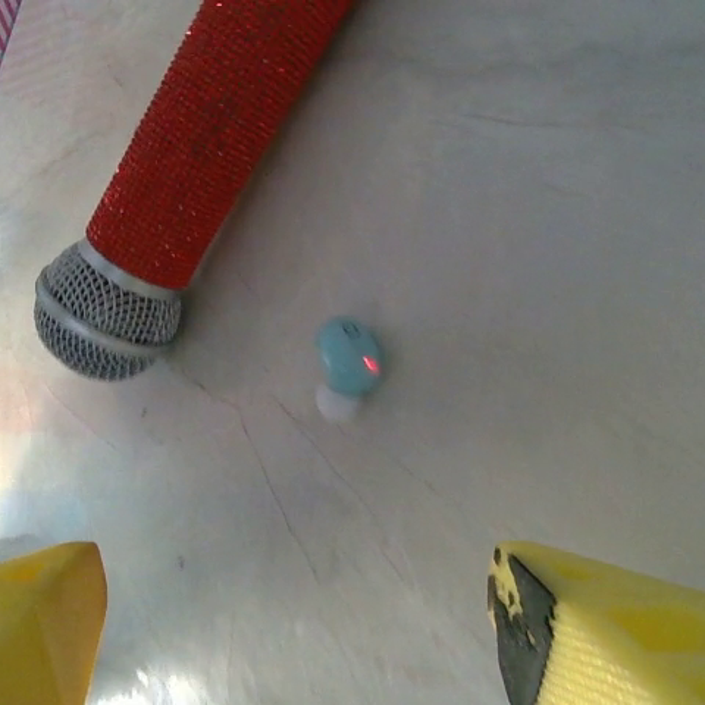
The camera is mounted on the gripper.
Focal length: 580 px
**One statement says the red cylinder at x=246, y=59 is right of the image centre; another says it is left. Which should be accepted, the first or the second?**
The second

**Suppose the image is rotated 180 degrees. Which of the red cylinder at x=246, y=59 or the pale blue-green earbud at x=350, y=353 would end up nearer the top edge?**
The pale blue-green earbud

